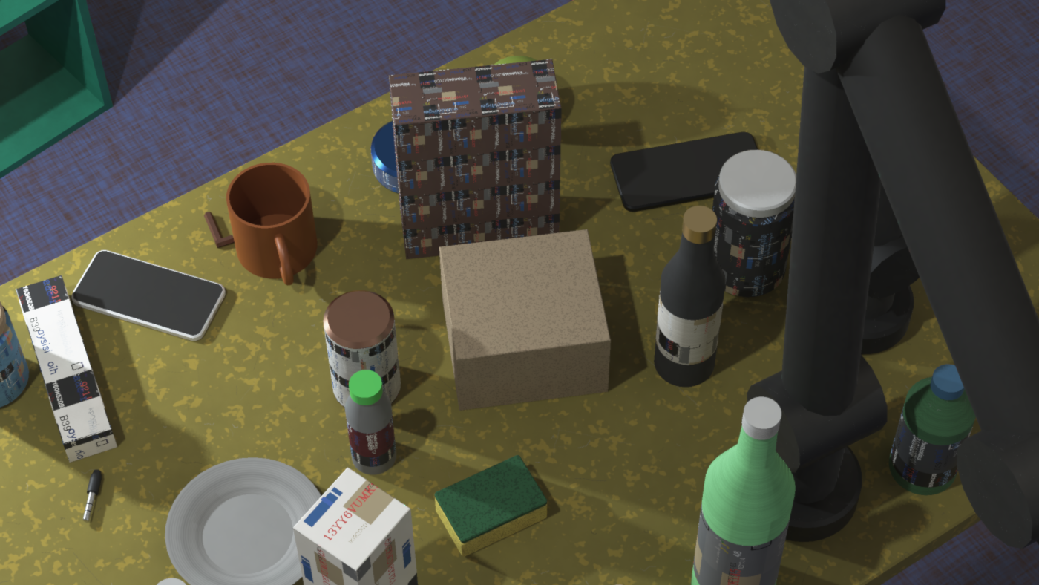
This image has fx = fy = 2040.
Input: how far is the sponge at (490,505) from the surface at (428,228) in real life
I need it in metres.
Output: 0.3
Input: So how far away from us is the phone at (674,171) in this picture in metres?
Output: 2.1
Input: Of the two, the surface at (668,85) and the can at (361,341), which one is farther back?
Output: surface at (668,85)
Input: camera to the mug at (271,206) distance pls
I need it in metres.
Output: 2.1
